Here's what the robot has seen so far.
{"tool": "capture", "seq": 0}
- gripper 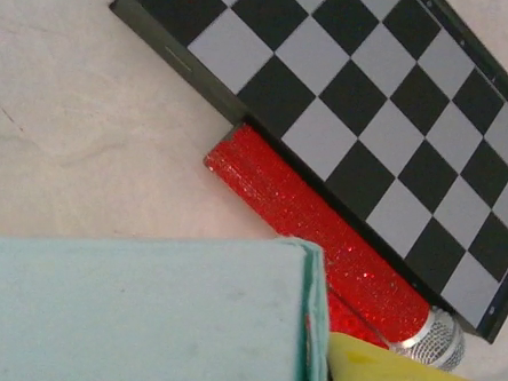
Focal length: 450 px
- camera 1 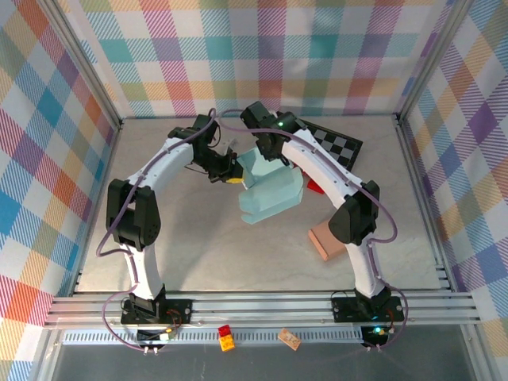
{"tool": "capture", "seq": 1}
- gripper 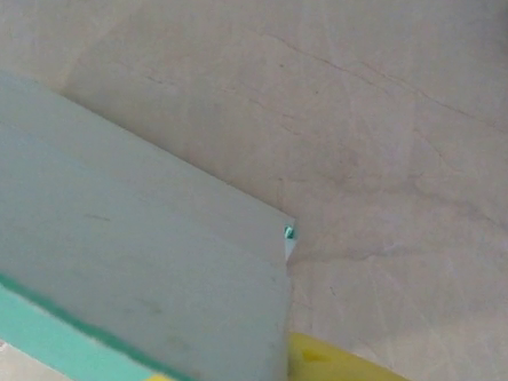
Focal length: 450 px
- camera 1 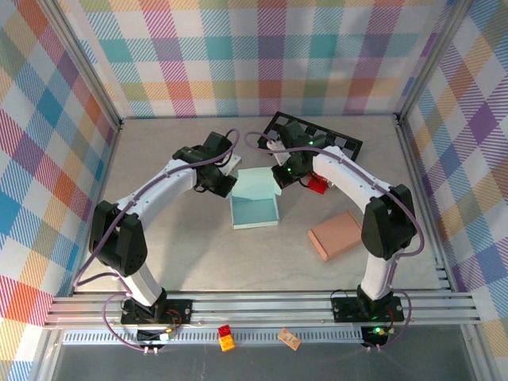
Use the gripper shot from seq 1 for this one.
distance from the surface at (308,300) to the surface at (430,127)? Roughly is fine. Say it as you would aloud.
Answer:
ten centimetres
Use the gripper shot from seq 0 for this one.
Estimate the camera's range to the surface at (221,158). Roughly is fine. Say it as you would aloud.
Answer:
twenty-eight centimetres
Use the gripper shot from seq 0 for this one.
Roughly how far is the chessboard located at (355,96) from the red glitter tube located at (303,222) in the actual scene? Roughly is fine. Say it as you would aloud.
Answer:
nine centimetres
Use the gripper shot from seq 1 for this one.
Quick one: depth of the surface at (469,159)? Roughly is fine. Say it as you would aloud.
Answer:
twenty centimetres
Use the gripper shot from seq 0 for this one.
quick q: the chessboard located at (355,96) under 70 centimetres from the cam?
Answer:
yes
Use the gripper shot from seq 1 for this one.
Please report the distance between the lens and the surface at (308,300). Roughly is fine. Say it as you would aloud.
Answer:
twenty-two centimetres
